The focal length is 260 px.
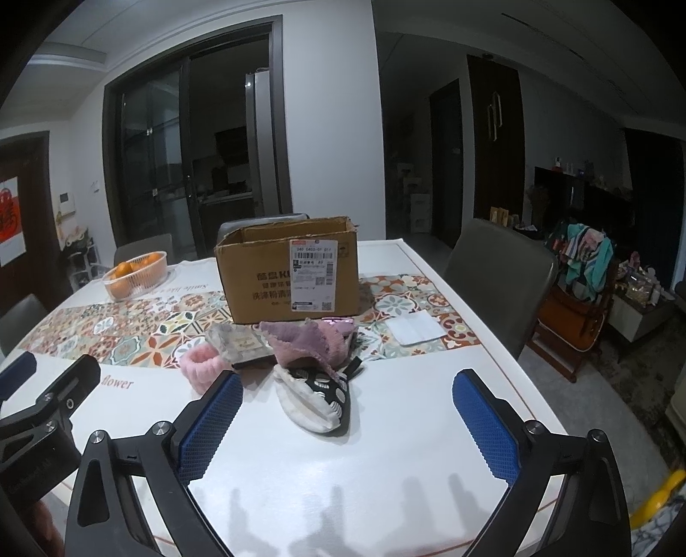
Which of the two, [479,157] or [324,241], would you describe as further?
[479,157]

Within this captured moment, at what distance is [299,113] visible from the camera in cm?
131.0

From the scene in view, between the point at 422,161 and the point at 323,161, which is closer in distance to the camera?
the point at 323,161

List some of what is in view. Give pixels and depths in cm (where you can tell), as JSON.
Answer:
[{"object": "folded white cloth", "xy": [415, 328], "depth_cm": 41.3}, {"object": "black-and-white slipper", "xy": [319, 396], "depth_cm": 24.8}, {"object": "open cardboard box", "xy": [289, 274], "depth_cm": 41.8}, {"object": "mauve knitted cloth", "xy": [310, 345]}]

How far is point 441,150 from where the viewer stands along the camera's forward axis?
2.936 m

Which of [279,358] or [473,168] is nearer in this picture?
[279,358]

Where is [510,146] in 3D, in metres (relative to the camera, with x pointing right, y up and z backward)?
(1.710, 1.554, -2.040)

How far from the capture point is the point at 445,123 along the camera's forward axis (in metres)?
2.643

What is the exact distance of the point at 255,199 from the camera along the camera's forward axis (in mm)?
1770

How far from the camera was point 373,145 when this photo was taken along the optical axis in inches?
56.54

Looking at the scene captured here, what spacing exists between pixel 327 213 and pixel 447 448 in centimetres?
156.2

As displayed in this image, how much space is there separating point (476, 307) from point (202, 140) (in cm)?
412.8

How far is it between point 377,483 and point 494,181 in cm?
285.0

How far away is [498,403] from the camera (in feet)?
0.259

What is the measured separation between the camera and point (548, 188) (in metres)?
1.999

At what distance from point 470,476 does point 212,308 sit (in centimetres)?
55.0

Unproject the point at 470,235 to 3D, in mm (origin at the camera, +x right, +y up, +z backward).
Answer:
(319, 154, -618)

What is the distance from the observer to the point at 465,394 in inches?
3.90
